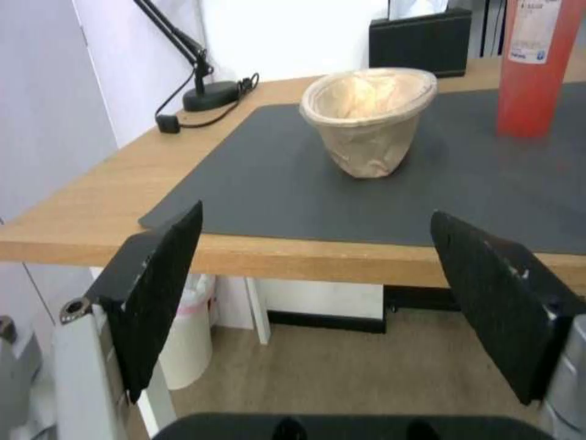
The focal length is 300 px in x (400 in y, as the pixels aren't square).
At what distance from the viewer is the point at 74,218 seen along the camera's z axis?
0.373m

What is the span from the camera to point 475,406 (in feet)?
2.980

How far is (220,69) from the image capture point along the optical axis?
2.960 feet

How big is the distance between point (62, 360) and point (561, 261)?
0.274 meters

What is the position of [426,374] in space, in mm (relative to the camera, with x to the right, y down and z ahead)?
(449, 388, 1002)

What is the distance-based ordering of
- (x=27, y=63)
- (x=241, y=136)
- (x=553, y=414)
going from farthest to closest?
1. (x=27, y=63)
2. (x=241, y=136)
3. (x=553, y=414)

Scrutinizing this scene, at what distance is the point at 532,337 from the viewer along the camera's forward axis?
0.257 ft

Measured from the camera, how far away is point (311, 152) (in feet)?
1.357

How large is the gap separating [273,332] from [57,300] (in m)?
0.723

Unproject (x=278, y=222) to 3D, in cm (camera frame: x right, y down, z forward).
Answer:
(-1.6, 0.0, 29.3)

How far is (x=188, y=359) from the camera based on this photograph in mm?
995

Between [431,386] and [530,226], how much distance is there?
34.50 inches

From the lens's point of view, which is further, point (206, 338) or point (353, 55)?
point (206, 338)

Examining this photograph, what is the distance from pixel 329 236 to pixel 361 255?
3.4 centimetres

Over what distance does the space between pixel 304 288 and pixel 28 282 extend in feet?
2.726

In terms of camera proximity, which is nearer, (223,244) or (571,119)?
(223,244)

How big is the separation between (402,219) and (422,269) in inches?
1.87

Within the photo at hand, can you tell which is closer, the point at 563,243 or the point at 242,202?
the point at 563,243

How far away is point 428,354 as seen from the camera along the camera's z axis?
105.8cm

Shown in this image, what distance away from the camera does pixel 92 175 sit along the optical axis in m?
0.480

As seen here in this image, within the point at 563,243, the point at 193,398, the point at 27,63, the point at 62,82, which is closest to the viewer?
the point at 563,243

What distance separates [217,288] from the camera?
1.196m

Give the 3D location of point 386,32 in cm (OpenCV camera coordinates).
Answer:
(19.3, -29.7, 61.7)
